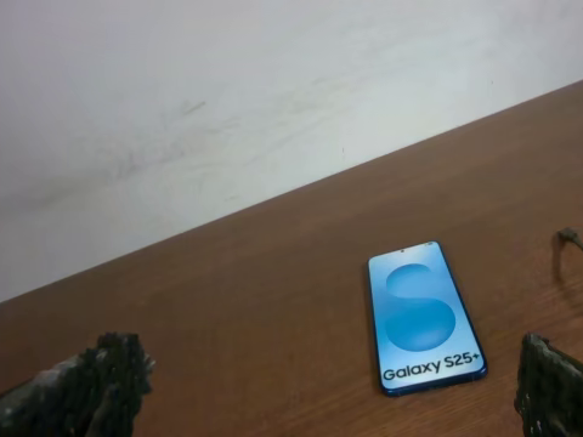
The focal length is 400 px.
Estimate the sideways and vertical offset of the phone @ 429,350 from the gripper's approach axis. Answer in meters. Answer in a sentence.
Aligning the claw with the phone @ 429,350 in the tool frame takes 0.067 meters to the right and 0.143 meters down.
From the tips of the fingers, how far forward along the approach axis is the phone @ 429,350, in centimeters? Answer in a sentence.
Depth-wise, along the approach, the phone @ 429,350 lies in front of the fingers by 14.8 centimeters.
